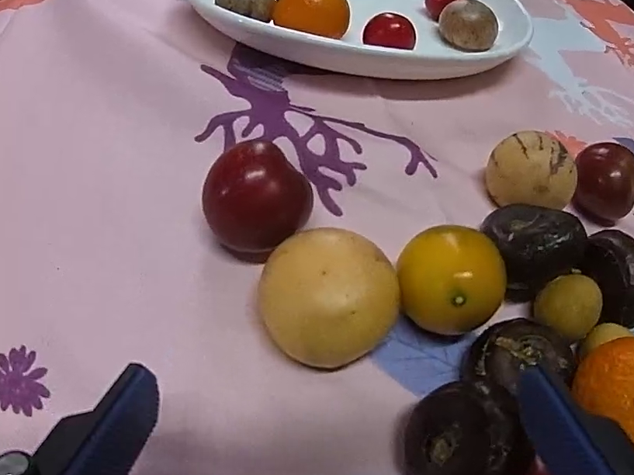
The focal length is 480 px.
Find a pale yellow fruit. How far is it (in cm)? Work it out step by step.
Location: (330, 296)
Edges: (272, 339), (381, 252)
Span in pixels = √((381 - 272)² + (339 - 252)²) = 139 px
Real span ≈ 4.4 cm
Depth = focal length × real span / span in pixels = 480 × 4.4 / 139 = 15.2 cm
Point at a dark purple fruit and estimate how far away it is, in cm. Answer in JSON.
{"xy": [468, 451], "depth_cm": 11.6}
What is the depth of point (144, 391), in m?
0.102
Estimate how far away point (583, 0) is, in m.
0.443
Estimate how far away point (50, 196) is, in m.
0.179
